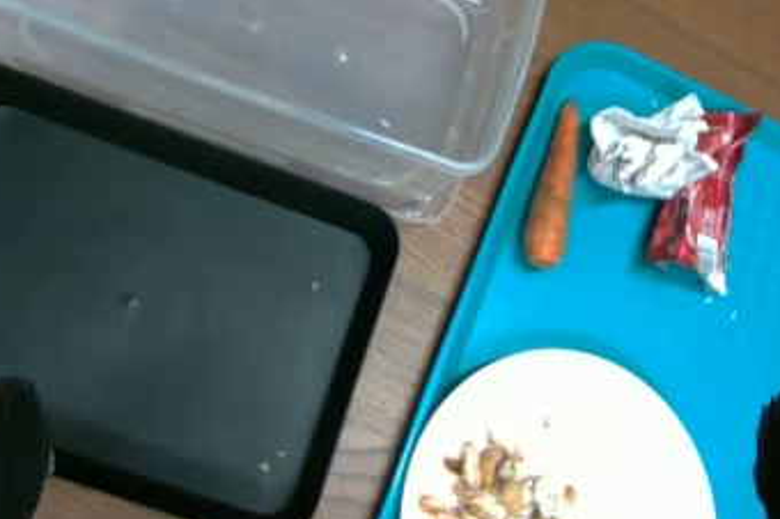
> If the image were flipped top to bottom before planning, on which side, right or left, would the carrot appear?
right
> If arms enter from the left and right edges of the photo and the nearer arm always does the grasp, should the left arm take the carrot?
no
